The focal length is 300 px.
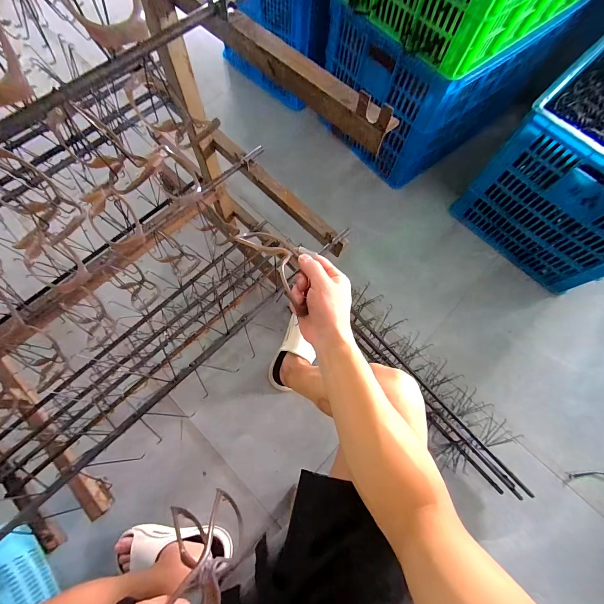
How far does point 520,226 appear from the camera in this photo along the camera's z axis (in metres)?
0.934

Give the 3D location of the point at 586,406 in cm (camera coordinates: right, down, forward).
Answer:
(80.5, 29.8, 89.8)

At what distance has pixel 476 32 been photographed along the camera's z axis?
0.642 m

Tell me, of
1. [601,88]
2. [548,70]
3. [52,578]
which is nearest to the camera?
[52,578]

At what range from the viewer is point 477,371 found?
3.062ft

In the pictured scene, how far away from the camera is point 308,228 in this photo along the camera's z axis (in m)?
0.518

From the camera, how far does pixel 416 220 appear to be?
106.0 cm

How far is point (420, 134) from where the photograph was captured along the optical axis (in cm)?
89.6

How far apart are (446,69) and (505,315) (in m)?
0.712

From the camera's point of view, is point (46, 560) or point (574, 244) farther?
point (574, 244)

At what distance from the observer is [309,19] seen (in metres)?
0.905

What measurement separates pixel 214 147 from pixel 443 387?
81.5 centimetres

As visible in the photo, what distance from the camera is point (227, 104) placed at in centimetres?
114.0

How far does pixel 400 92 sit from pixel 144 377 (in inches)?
38.95

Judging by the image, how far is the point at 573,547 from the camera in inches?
31.01

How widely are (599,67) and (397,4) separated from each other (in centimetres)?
57.5

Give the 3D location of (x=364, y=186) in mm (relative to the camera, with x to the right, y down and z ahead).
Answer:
(223, -423, 1097)

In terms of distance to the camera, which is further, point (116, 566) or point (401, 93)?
point (401, 93)

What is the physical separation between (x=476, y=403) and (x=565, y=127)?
680mm

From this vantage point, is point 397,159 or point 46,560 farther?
point 397,159

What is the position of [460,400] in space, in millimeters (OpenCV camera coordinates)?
(412, 258, 810)

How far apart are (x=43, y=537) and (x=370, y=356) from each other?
792 millimetres

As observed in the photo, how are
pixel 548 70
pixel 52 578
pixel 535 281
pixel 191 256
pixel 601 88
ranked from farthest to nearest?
1. pixel 548 70
2. pixel 535 281
3. pixel 601 88
4. pixel 52 578
5. pixel 191 256
